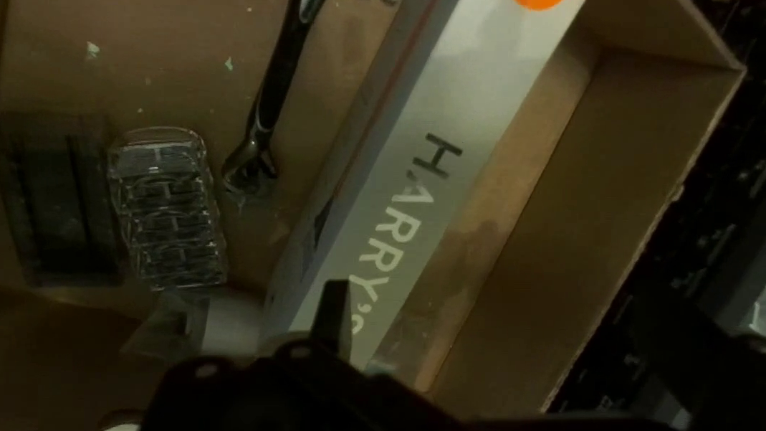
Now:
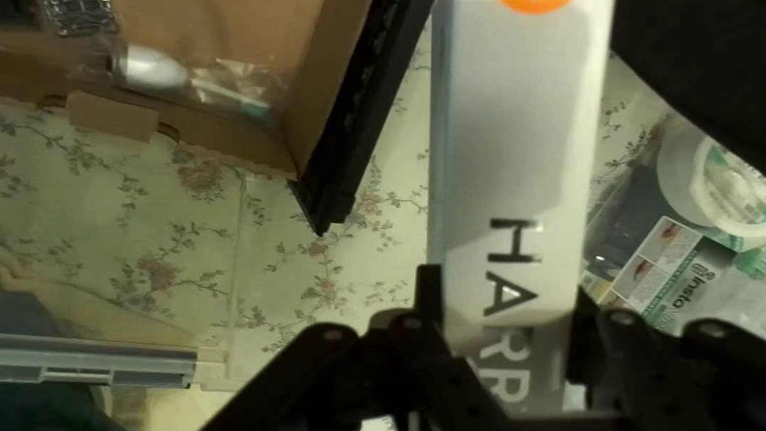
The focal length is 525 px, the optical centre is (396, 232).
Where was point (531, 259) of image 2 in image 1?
moved
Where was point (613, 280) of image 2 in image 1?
out of view
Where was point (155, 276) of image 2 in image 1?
out of view
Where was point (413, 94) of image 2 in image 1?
hidden
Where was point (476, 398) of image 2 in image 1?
on the gripper
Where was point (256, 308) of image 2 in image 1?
out of view
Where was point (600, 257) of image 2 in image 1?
out of view
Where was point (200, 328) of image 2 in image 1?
out of view
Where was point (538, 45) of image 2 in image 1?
out of view
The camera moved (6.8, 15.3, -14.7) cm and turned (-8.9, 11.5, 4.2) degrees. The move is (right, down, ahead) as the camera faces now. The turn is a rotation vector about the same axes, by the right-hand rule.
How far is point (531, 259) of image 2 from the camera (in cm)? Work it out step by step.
Match in image 1: it moved, so can't triangulate
Depth ≈ 13.4 cm
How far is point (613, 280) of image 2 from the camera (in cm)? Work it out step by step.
Match in image 1: out of view, so can't triangulate
Depth ≈ 63.3 cm
